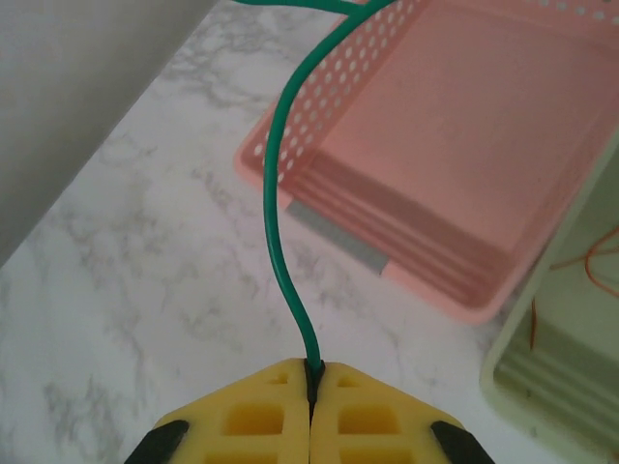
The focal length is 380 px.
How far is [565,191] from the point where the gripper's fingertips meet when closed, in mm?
222

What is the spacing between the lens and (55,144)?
18.84 inches

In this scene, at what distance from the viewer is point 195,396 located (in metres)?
0.33

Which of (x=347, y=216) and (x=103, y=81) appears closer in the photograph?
(x=347, y=216)

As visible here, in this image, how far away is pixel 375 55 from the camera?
0.36 meters

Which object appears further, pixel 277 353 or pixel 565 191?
pixel 277 353

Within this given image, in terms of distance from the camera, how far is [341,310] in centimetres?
31.6

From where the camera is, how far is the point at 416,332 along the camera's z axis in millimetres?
294

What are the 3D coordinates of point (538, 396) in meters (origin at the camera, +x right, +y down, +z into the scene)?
(0.155, 0.110, 0.256)

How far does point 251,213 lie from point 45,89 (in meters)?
0.30

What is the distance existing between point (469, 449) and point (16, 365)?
0.48 metres

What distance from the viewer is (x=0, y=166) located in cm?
44.6

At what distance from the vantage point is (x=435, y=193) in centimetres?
32.1

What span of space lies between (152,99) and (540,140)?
419 mm

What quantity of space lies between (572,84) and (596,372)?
229mm

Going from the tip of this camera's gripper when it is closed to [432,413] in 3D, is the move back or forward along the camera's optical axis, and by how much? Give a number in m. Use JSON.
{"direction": "back", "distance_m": 0.027}

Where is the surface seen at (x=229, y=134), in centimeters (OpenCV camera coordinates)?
(-8.6, -10.8, 41.0)

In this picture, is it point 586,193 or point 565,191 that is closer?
point 586,193

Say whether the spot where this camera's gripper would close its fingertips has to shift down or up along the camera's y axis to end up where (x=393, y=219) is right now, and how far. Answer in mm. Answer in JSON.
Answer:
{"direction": "up", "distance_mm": 48}

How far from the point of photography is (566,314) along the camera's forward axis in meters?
0.27

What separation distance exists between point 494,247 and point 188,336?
0.27m

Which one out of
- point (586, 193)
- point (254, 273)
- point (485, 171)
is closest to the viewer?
point (586, 193)

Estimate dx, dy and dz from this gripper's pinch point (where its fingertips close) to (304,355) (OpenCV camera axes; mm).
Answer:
(-5, 64, 221)

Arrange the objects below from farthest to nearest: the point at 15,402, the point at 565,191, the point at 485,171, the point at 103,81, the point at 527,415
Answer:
1. the point at 103,81
2. the point at 15,402
3. the point at 485,171
4. the point at 565,191
5. the point at 527,415

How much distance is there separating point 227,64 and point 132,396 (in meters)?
0.37

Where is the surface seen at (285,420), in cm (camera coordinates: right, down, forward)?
(-0.4, 3.2, 6.6)

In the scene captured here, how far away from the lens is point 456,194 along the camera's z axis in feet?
1.03
